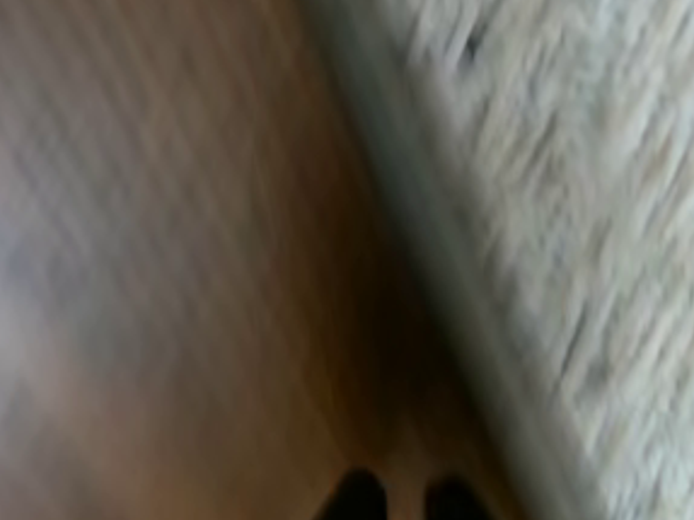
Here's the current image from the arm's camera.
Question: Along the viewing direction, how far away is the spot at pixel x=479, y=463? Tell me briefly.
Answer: The depth is 4.3 inches.

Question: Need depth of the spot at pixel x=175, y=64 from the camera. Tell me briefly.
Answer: Around 3.5 inches.

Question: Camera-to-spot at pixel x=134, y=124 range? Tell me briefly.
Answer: The camera is 3.6 inches from the spot at pixel x=134, y=124.

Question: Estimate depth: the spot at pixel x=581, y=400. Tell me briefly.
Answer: The camera is 4.0 inches from the spot at pixel x=581, y=400.

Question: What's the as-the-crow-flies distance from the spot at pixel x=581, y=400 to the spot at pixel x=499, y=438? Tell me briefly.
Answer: 0.5 inches or so.

